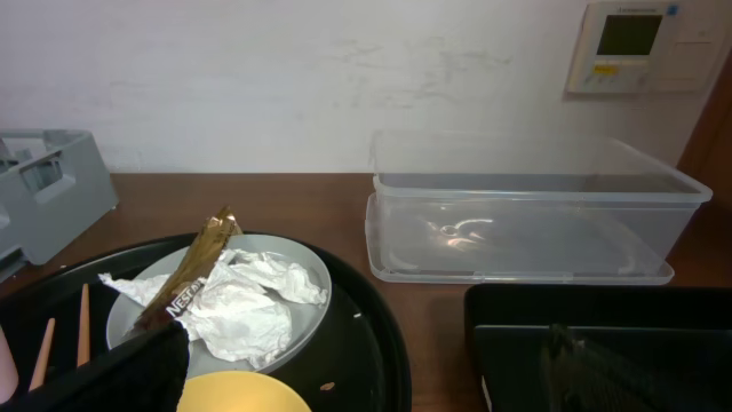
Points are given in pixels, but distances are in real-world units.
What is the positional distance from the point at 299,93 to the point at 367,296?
1.188 ft

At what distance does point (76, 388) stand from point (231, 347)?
0.865ft

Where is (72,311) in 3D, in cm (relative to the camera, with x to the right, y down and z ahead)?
(-26.4, 9.8, 33.4)

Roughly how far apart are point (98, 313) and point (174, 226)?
0.16 metres

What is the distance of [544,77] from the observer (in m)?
0.58

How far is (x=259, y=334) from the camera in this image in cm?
31.4

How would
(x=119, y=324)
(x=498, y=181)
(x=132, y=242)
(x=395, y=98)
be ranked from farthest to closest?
(x=395, y=98) > (x=498, y=181) > (x=132, y=242) > (x=119, y=324)

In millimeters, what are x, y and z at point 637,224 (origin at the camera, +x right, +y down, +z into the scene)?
(266, 20, 356)

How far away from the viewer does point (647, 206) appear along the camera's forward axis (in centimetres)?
34.2

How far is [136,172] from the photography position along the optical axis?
628 millimetres

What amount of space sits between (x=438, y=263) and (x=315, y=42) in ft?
1.21

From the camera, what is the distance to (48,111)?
57.6cm

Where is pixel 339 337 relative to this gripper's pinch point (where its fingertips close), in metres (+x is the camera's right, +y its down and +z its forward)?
(-0.020, 0.077, 0.220)

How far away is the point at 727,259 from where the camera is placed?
0.43 meters

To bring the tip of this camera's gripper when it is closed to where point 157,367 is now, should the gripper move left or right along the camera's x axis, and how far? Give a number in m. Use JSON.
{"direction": "left", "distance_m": 0.045}

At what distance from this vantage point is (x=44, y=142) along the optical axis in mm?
498

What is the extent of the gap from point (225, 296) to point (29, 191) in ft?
0.85

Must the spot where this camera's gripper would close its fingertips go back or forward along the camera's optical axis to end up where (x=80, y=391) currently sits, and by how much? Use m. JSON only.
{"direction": "back", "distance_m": 0.034}

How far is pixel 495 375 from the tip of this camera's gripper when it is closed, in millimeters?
237

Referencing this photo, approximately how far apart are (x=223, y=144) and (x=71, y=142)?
205mm

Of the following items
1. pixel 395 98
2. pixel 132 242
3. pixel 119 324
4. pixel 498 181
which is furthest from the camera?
pixel 395 98

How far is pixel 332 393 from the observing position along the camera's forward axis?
0.27 metres

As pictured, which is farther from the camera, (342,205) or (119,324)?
(342,205)

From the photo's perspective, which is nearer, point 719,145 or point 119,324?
point 119,324

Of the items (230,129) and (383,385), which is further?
(230,129)

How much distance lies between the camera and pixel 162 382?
84mm

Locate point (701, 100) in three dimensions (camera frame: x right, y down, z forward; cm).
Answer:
(55.4, -17.1, 60.1)
